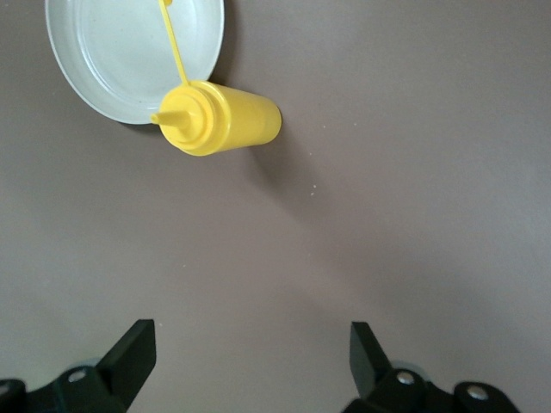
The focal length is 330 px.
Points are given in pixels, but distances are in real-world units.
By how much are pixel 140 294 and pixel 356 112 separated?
345 millimetres

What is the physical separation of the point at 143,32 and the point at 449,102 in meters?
0.311

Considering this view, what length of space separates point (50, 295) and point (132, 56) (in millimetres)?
354

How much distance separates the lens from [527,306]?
0.323m

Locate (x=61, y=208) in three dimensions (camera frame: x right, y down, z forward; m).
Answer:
(-0.280, 0.001, 0.429)

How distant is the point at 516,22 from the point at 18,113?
537 mm

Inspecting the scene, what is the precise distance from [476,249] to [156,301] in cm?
37.5

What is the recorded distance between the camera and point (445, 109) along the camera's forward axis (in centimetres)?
29.9

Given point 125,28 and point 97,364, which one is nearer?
point 97,364

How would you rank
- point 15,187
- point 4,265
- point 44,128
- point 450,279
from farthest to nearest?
point 4,265 → point 15,187 → point 44,128 → point 450,279

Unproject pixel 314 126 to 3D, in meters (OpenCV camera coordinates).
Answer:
(0.037, -0.081, 0.330)

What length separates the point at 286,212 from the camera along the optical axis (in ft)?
1.171

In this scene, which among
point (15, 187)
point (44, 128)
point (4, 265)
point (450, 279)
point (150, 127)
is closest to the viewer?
point (450, 279)

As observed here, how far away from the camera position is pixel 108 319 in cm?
45.5

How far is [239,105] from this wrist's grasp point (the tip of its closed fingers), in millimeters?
146

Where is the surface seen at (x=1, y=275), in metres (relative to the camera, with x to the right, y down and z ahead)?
(-0.406, 0.099, 0.484)

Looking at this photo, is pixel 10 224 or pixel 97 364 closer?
pixel 97 364

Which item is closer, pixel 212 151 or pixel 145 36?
pixel 212 151

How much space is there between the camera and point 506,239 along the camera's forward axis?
313 mm

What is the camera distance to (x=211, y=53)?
1.042 feet

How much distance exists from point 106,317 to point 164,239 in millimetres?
158

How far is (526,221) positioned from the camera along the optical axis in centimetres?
30.5

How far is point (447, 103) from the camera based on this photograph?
0.298 meters

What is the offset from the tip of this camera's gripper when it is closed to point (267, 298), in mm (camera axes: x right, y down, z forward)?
(-1, 45, 224)

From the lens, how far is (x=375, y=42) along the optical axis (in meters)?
0.300

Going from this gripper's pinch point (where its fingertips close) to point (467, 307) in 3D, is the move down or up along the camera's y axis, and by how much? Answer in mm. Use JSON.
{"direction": "down", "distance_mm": 42}

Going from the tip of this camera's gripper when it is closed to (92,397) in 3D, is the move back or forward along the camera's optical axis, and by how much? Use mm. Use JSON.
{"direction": "back", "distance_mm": 70}
